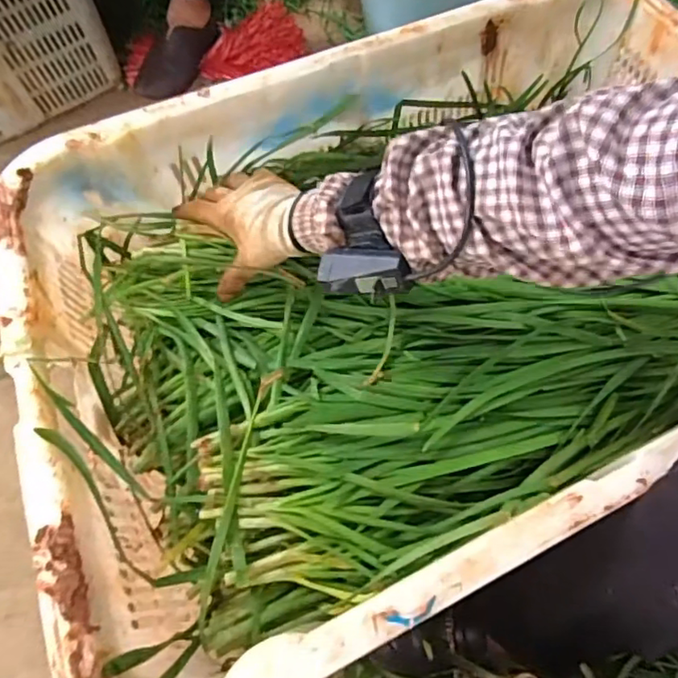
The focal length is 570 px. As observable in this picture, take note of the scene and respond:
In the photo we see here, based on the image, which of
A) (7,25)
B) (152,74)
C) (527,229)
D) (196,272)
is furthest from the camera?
(152,74)

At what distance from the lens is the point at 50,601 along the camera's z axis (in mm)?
364

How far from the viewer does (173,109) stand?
0.519m

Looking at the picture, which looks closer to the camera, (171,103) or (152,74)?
(171,103)

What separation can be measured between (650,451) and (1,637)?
2.316 ft

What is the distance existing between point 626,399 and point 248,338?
36.3 cm

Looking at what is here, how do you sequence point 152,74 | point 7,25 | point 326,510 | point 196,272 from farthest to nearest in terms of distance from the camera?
point 152,74 > point 7,25 > point 196,272 > point 326,510

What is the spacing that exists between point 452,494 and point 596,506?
14.9 cm

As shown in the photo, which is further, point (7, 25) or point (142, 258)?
point (7, 25)

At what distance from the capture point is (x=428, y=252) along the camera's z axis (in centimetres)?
38.4

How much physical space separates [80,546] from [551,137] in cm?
37.6

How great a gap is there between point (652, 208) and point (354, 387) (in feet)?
0.979

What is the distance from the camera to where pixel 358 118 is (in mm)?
599

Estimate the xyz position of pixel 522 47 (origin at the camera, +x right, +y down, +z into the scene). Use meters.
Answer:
(0.215, -0.337, 0.598)

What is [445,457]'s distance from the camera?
0.484 meters

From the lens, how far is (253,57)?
3.238 ft

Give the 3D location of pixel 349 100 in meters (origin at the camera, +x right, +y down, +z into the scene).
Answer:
(0.015, -0.254, 0.573)

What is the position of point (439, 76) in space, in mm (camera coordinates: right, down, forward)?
(114, -292, 587)

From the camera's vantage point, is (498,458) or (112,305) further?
(112,305)

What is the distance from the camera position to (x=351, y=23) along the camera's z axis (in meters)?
1.074

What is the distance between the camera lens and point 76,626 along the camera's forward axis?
355 mm

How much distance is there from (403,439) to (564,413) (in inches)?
6.26

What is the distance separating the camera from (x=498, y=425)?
0.499 m
